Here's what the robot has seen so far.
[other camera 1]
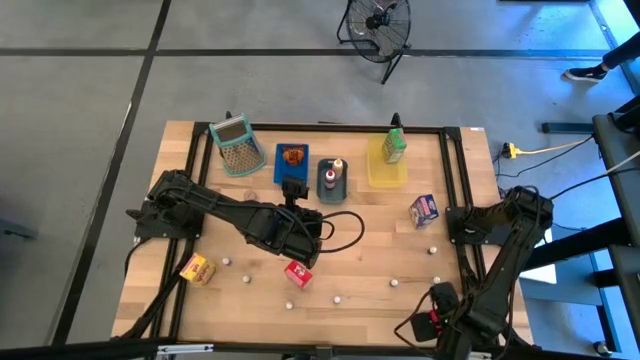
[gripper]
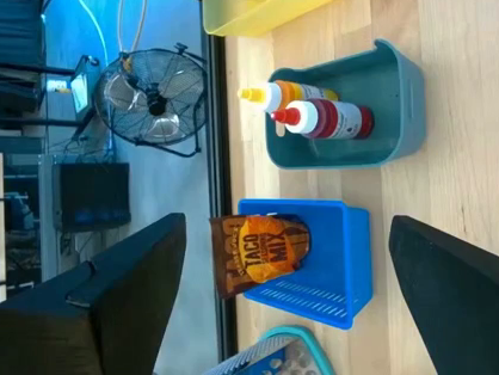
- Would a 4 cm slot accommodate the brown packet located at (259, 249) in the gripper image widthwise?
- Nope
